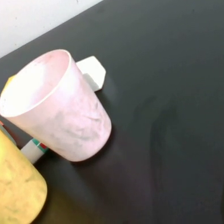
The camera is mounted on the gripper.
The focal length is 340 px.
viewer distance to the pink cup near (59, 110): 23.5cm.
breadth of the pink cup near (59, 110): 5.8cm.
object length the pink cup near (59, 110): 9.0cm.
